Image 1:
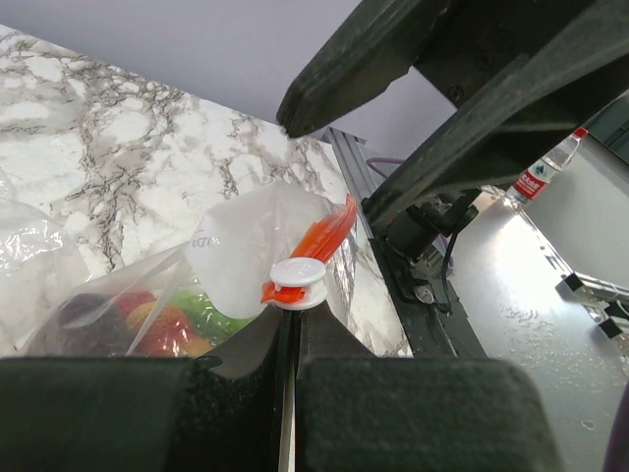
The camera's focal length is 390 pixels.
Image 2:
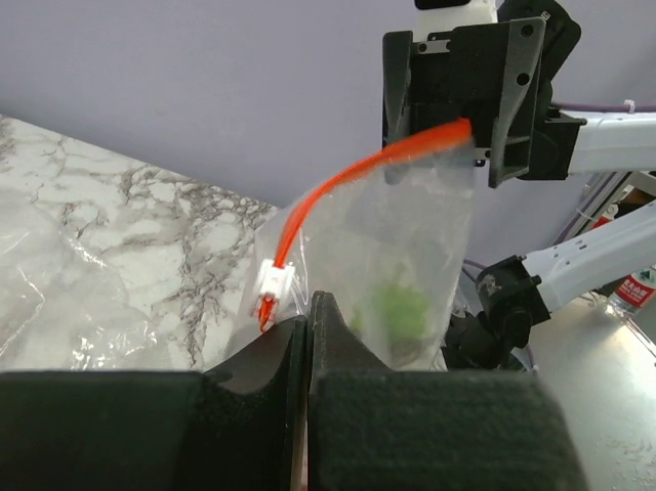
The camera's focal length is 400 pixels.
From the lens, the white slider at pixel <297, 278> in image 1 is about 11.2 cm away.
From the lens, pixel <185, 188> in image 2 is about 63.6 cm away.
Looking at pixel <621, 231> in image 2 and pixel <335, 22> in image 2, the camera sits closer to pixel <621, 231> in image 2.
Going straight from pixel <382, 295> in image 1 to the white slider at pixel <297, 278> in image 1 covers 38.0 cm.
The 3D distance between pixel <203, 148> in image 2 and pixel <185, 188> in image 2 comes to 9.0 cm.
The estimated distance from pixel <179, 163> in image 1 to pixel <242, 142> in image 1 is 13.1 cm.
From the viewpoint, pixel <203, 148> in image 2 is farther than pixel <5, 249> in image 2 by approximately 27.7 cm.
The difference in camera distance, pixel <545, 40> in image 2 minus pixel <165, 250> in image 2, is -16.8 cm.
